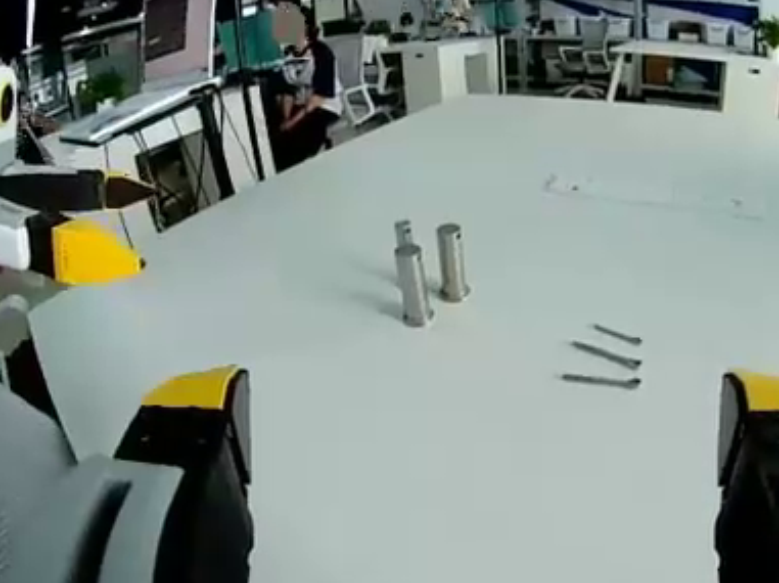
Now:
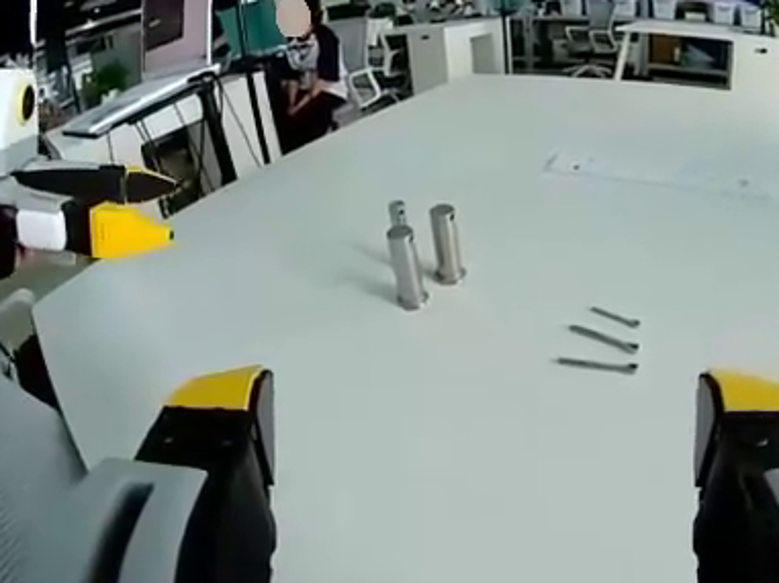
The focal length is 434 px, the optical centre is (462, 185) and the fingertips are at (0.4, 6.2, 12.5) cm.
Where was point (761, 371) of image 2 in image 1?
out of view
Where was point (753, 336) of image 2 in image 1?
[751, 351]
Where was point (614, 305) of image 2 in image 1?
[615, 323]
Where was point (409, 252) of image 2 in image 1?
[417, 270]
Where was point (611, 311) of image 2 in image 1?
[612, 329]
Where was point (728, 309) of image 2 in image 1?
[726, 326]
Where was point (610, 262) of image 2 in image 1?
[609, 282]
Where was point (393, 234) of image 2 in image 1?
[401, 252]
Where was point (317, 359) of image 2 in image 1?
[322, 374]
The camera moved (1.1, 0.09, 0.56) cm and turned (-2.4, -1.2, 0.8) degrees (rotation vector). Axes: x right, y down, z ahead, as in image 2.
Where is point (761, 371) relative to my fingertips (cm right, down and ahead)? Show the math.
Match in image 1: out of view, so can't triangulate
Depth by eye ≈ 21.8 cm
Right of the camera ≈ 19.9 cm
Down from the camera ≈ 12.4 cm
Offset = (right, down, depth) - fingertips = (19.9, 12.4, 21.8) - (0.4, 6.2, 12.5) = (19.5, 6.2, 9.3) cm
Is that point where the fingertips would close? no
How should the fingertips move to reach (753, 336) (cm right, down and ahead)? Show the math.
Match in image 1: (751, 351)
Lens distortion: too large to triangulate
Depth by eye ≈ 24.8 cm
Right of the camera ≈ 21.0 cm
Down from the camera ≈ 10.9 cm
Offset = (right, down, depth) - fingertips = (21.0, 10.9, 24.8) - (0.4, 6.2, 12.5) = (20.6, 4.7, 12.3) cm
Is that point where the fingertips would close? no
